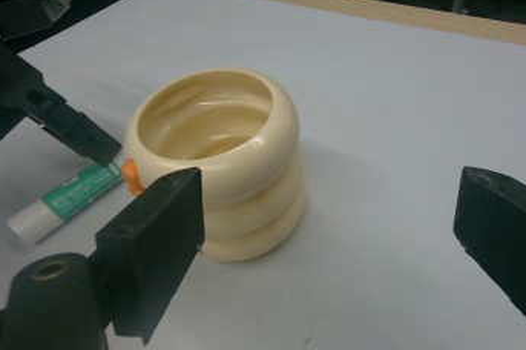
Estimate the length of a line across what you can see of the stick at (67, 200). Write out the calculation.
Actual span ≈ 2.6 cm
Endpoints: (58, 186), (77, 214)
Apparent span = √((77 − 58)² + (214 − 186)²) = 34 px
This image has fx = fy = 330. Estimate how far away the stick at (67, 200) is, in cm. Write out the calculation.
Distance from the camera = focal length × actual span ÷ apparent span = 330 × 2.6 ÷ 34 = 25.2 cm
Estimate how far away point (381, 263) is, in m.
0.224
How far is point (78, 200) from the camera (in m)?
0.260
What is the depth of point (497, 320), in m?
0.195
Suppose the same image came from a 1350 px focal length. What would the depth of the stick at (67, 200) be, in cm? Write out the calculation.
Distance from the camera = focal length × actual span ÷ apparent span = 1350 × 2.6 ÷ 34 = 103.2 cm
